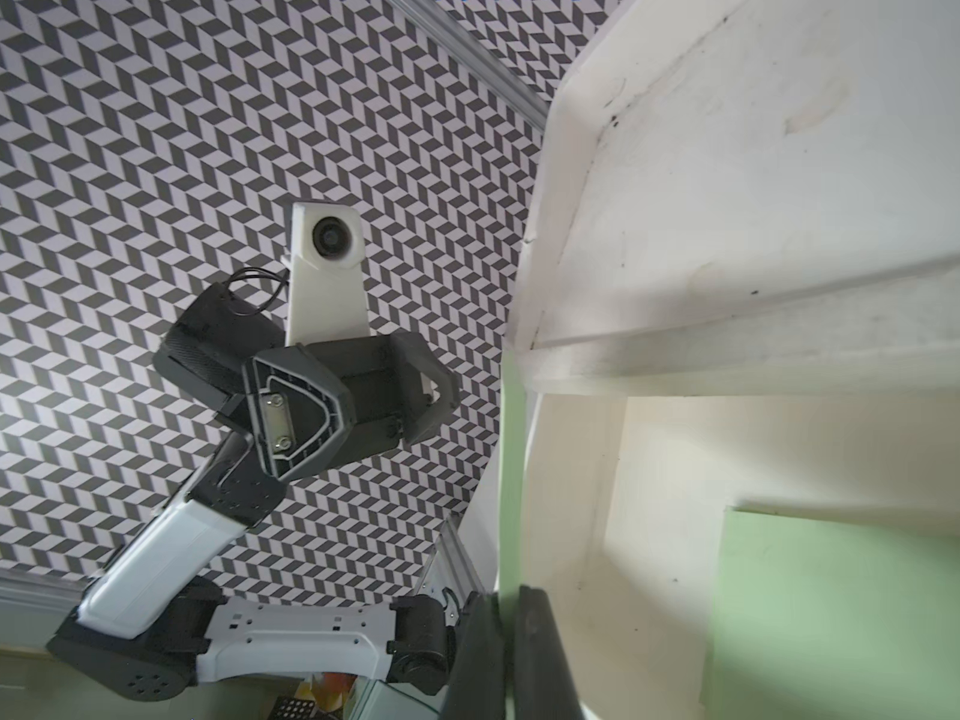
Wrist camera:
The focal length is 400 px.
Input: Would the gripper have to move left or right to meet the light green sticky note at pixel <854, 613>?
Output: Right
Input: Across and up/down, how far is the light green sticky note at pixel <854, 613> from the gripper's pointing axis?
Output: 4.3 inches to the right, 1.1 inches down
